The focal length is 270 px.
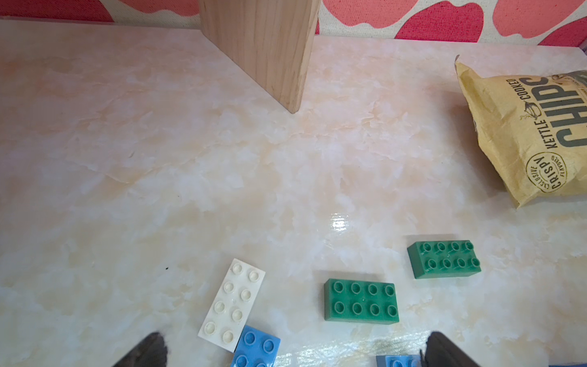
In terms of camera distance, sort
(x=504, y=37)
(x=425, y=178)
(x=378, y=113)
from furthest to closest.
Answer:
1. (x=504, y=37)
2. (x=378, y=113)
3. (x=425, y=178)

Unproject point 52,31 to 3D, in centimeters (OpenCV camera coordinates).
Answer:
(-33.6, -19.9, 39.1)

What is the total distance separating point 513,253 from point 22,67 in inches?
24.94

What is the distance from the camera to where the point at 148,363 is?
0.270 ft

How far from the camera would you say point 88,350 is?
8.46 inches

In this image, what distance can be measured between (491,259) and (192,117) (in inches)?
15.23

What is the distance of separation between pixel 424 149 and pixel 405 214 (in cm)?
10.6

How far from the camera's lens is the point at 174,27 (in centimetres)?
46.0

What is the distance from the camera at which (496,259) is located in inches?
11.87

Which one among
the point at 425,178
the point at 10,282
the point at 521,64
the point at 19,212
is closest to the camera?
the point at 10,282

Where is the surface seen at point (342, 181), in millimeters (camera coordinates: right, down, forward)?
(60, -2, 328)

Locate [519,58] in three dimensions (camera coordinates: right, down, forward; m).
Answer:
(0.444, -0.229, 0.530)

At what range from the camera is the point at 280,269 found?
266 mm

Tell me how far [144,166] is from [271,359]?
0.227 m

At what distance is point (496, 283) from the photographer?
28.6 centimetres

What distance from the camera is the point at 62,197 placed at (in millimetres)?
274

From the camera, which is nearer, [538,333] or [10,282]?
[10,282]

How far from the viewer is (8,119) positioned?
0.311 m

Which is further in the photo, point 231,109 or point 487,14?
point 487,14

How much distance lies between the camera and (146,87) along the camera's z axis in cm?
36.1

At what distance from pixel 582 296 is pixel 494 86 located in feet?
0.824

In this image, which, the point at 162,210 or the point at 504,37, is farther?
the point at 504,37

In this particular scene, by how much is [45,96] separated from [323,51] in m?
0.381
